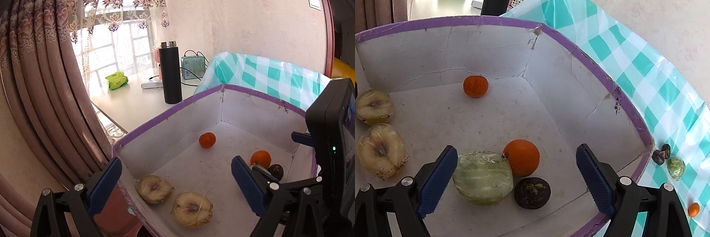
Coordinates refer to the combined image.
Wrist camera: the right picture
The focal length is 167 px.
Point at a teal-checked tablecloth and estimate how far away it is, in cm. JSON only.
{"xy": [652, 75], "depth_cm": 35.4}
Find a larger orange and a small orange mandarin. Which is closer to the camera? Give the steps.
Larger orange: at (522, 157), depth ≈ 17.6 cm
Small orange mandarin: at (476, 86), depth ≈ 25.2 cm
Comparison: 17.6 < 25.2
Closer: larger orange
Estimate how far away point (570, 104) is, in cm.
24.4
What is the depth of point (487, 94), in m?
0.278
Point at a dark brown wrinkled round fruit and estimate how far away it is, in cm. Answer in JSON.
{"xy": [532, 193], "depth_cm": 16.1}
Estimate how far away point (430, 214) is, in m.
0.134
